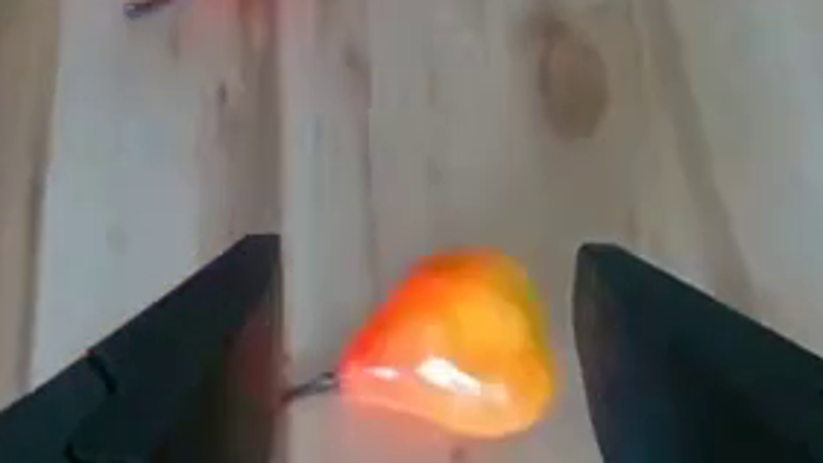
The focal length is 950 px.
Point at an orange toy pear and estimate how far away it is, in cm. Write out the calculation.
Location: (446, 361)
Edges: (352, 344), (546, 344)
Size in the image = 546 - 352 = 194 px
Real size ≈ 3.3 cm
Distance from the camera = focal length · real size / size in the image = 950 · 3.3 / 194 = 16.2 cm
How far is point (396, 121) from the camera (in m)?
0.20
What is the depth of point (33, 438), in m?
0.06
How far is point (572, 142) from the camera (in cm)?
20.4
